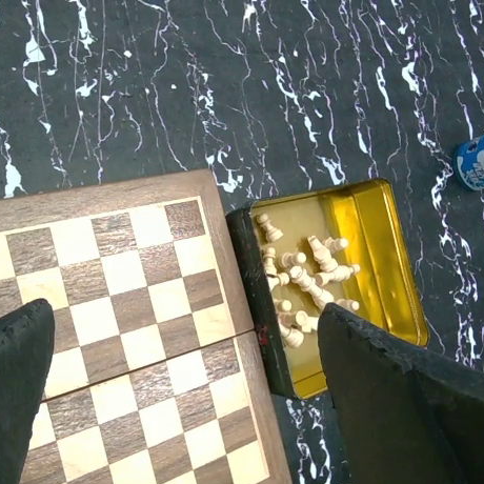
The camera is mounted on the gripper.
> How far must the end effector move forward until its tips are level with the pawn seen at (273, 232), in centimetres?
approx. 20.4 cm
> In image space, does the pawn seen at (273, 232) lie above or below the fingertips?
above
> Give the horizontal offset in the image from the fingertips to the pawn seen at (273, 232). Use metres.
0.077 m right
